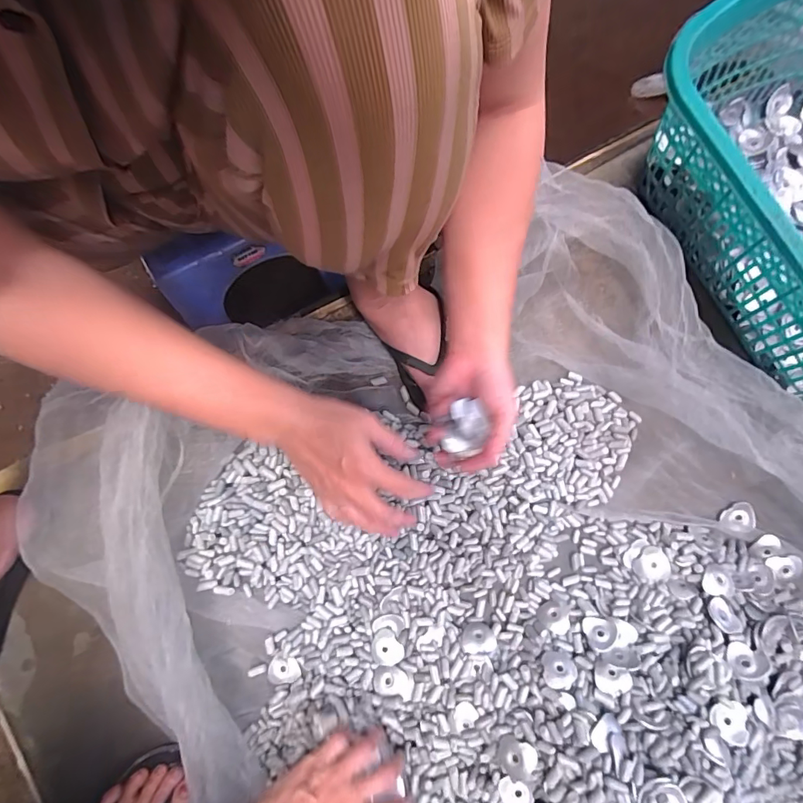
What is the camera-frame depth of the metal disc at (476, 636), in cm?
47.8
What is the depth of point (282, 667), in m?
0.48
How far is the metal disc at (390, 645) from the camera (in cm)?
47.6
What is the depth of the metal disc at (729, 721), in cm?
41.3
